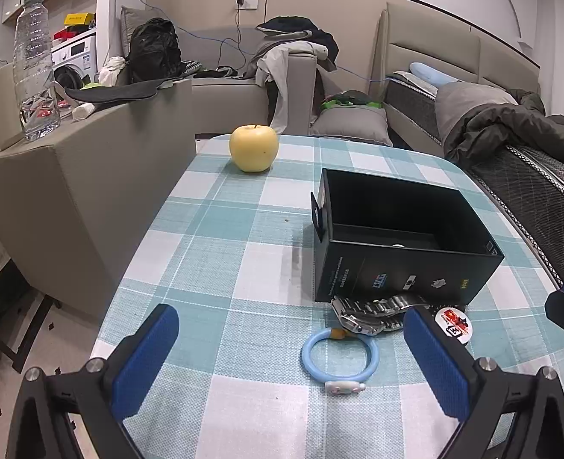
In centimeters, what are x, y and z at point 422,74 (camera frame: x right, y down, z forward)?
(90.5, -101.8, 131.1)

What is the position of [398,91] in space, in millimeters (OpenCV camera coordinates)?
(740, -890, 1404)

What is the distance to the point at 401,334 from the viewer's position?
0.200 meters

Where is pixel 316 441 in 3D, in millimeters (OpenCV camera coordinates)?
(22, 141, 133)

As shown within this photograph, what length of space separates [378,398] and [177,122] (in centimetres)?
49.9

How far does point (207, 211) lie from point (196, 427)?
246 mm

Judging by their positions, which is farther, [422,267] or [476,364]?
[422,267]

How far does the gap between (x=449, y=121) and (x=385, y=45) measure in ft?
3.740

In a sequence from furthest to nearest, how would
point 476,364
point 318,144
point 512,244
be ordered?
point 318,144 → point 512,244 → point 476,364

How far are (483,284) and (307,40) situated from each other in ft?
4.794

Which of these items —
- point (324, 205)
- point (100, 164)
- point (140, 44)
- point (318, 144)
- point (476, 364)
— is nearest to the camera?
point (476, 364)

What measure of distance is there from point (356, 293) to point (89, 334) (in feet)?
1.970

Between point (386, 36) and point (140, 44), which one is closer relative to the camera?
point (140, 44)

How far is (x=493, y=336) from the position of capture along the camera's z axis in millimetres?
189

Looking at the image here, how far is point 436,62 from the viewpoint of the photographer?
1429mm

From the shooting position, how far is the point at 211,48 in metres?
1.478

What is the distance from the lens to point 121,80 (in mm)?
1188

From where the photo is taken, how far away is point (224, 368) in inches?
6.83

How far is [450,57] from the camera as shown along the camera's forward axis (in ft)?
4.597

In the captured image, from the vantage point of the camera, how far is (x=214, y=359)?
0.178 meters

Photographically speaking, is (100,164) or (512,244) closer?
(100,164)

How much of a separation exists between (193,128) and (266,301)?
16.73 inches

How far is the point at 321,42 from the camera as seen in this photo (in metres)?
1.191
